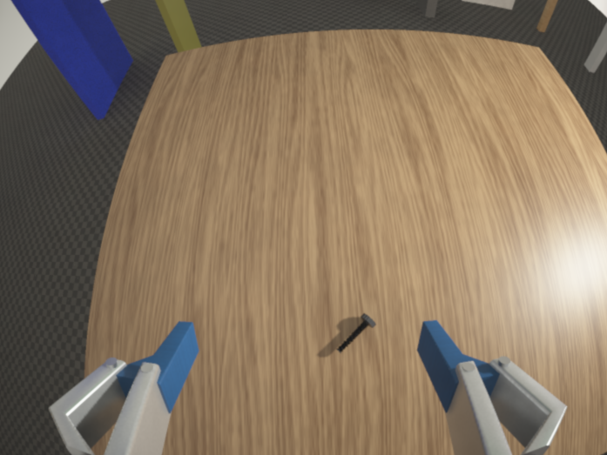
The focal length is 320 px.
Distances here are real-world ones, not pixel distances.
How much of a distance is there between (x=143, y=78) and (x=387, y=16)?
1980mm

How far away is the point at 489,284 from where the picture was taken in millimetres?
343

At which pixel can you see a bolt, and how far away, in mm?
(357,331), 328 mm

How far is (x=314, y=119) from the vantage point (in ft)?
1.557

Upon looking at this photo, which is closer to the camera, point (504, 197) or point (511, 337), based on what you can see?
point (511, 337)

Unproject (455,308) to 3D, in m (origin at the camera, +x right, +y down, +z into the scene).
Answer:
(0.181, 0.096, 0.337)

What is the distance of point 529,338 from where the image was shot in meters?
0.308

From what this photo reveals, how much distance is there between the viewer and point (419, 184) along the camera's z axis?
411 millimetres

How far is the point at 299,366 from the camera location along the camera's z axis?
329 mm

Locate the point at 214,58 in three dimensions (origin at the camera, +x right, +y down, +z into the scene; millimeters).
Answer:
(-185, -354, 580)

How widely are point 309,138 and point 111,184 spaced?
163.0 centimetres

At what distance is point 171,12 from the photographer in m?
1.012

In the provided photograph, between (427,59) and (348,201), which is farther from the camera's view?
(427,59)

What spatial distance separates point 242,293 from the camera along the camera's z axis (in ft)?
1.216

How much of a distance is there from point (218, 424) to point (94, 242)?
1567 millimetres

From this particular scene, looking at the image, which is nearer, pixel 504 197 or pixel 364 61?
pixel 504 197

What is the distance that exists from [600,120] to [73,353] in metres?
3.696

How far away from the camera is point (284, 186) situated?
428 mm
